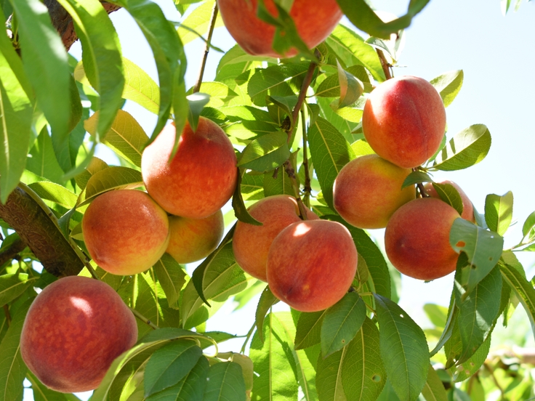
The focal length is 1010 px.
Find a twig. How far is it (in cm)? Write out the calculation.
Pixel: (305, 160)
Opposite edges: (302, 106), (307, 207)
Apparent size = √((307 − 302)² + (207 − 106)²) = 101 px
Physical size ≈ 7.4 cm
Depth = focal length × physical size ÷ apparent size = 1010 × 7.4 ÷ 101 = 74.0 cm
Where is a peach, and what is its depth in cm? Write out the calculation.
Pixel: (75, 333)
Opposite edges: (39, 379), (112, 289)
Apparent size = √((112 − 39)² + (379 − 289)²) = 116 px
Physical size ≈ 7.6 cm
Depth = focal length × physical size ÷ apparent size = 1010 × 7.6 ÷ 116 = 66.2 cm
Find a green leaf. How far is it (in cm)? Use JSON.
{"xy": [273, 386], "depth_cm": 73.1}
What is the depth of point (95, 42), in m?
0.530
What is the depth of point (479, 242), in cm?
62.0
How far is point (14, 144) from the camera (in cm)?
51.7
